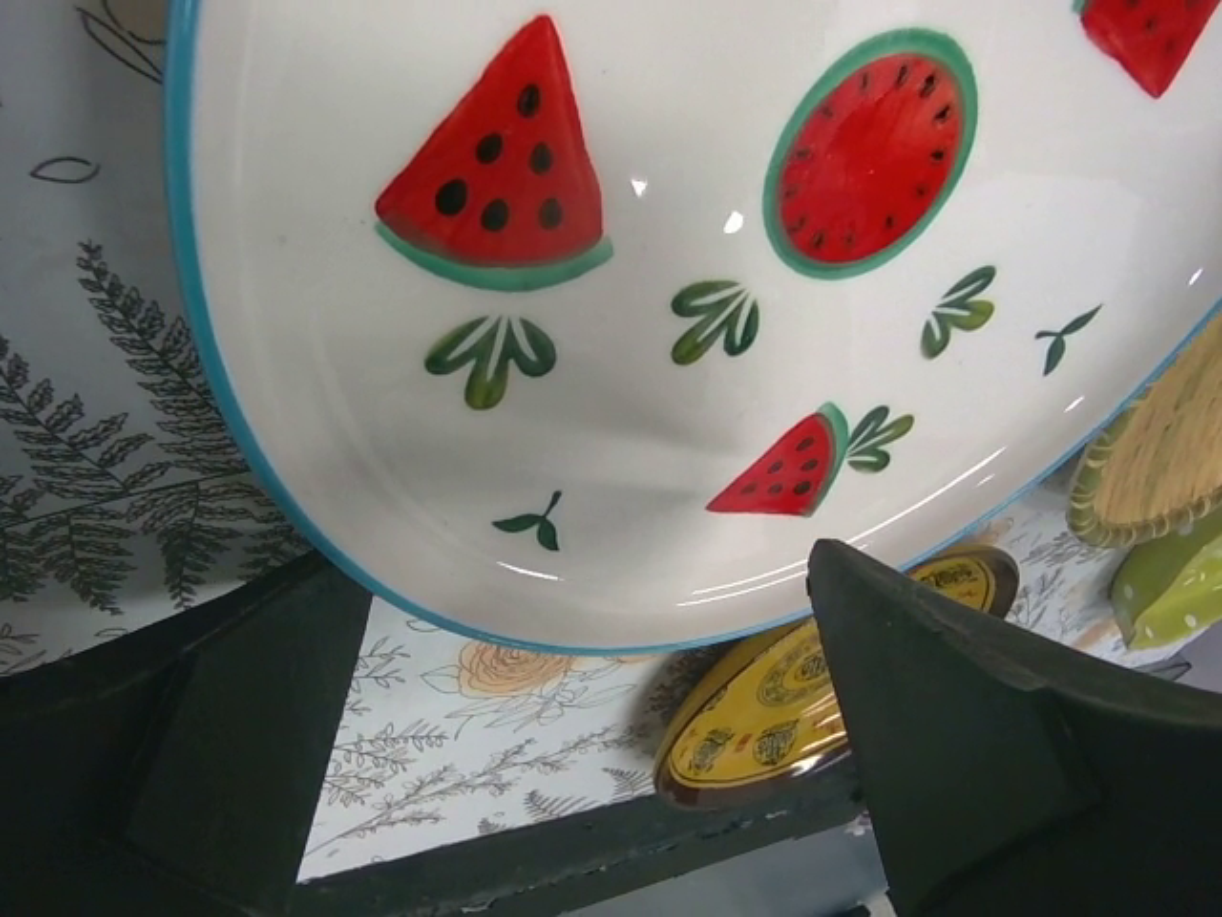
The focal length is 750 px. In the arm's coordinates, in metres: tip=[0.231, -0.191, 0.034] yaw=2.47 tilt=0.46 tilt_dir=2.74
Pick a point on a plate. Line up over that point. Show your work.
Plate: pixel (592, 306)
Where the gripper would land: (577, 537)
Error right in the picture ≈ 0.005 m
Error up in the picture ≈ 0.051 m
Picture right, in the arm's axes = (cos(yaw), sin(yaw)) = (cos(2.47), sin(2.47)) = (-0.783, 0.622)
Picture up, in the arm's axes = (-sin(yaw), cos(yaw)) = (-0.622, -0.783)
Move = error right × picture right + error up × picture up = 0.005 × (-0.783, 0.622) + 0.051 × (-0.622, -0.783) = (-0.036, -0.037) m
Goal = tip + move = (0.231, -0.191) + (-0.036, -0.037) = (0.195, -0.228) m
Distance to move = √((-0.036)² + (-0.037)²) = 0.052 m
Lined up before the move (within 0.02 m)? 0.052 ≥ 0.02, so no
